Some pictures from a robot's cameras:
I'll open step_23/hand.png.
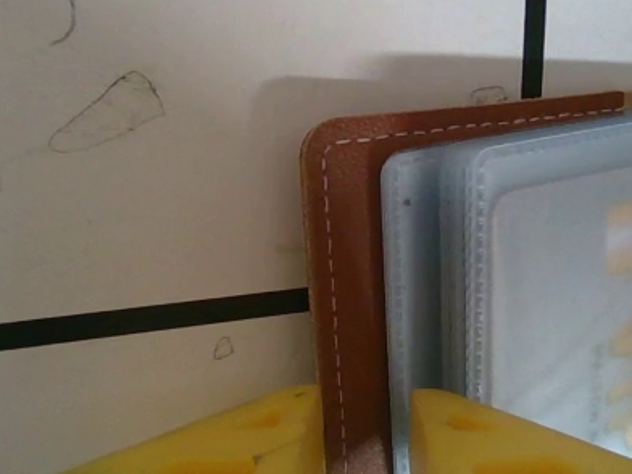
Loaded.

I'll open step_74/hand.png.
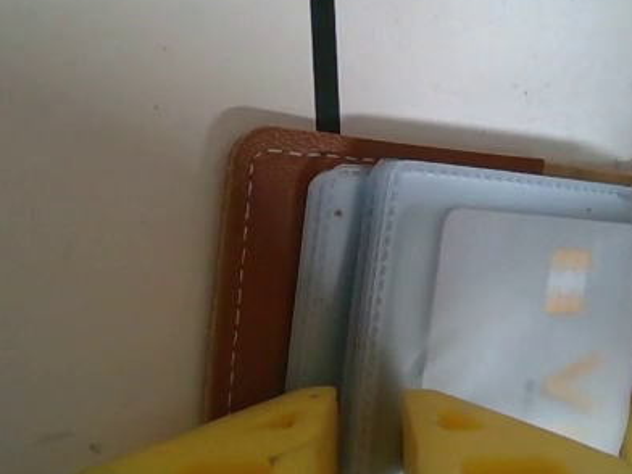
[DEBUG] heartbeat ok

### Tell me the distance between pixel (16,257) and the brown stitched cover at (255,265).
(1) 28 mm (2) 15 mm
(1) 28 mm

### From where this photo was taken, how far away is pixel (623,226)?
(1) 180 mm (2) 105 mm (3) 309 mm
(2) 105 mm

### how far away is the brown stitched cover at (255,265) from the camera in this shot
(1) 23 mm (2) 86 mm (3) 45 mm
(2) 86 mm

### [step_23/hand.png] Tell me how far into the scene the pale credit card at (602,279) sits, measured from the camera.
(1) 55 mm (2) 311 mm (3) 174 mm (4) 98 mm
(4) 98 mm

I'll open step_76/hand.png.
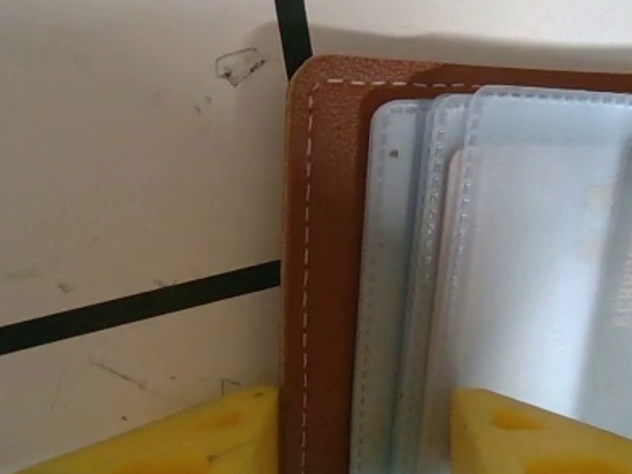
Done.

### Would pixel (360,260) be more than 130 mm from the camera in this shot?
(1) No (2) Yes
(1) No

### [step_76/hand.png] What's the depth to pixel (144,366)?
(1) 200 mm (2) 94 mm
(2) 94 mm

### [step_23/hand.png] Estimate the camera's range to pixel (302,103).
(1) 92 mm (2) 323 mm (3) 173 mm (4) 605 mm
(1) 92 mm

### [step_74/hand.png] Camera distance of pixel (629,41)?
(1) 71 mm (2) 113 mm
(2) 113 mm

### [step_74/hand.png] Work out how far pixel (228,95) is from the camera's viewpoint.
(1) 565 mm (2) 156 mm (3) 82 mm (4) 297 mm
(3) 82 mm

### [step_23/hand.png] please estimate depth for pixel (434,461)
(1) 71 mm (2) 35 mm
(1) 71 mm

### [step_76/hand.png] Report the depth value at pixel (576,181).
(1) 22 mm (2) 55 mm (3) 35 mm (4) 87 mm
(4) 87 mm

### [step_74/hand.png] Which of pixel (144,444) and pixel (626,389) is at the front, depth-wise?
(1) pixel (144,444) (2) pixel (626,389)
(1) pixel (144,444)

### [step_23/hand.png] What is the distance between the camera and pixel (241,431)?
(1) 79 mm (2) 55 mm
(1) 79 mm

